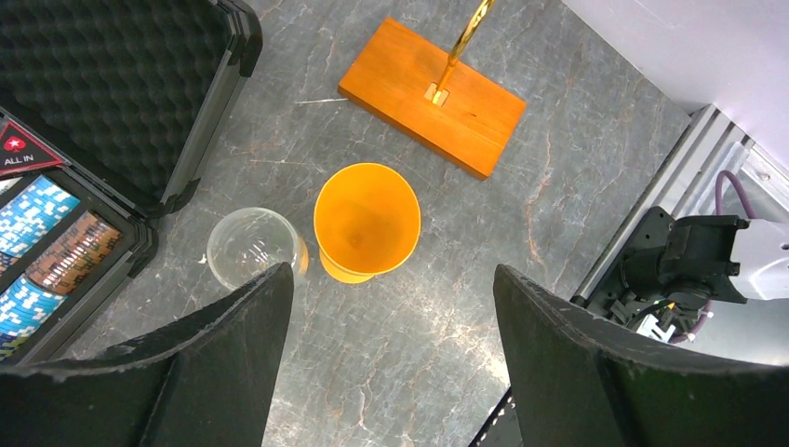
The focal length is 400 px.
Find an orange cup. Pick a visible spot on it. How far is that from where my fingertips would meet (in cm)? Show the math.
Where the fingertips would meet: pixel (395, 275), depth ≈ 14.9 cm
Orange cup: pixel (368, 218), depth ≈ 33.2 cm
Ahead = object depth - fingertip depth = 33.2 - 14.9 = 18.3 cm
Right of the fingertips ≈ -2.4 cm
Down from the fingertips ≈ -2.4 cm
Total distance = √(ahead² + right² + down²) = √(18.3² + (-2.4)² + (-2.4)²) = 18.6 cm
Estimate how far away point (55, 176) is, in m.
0.364
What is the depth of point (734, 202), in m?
0.576
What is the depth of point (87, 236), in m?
0.349
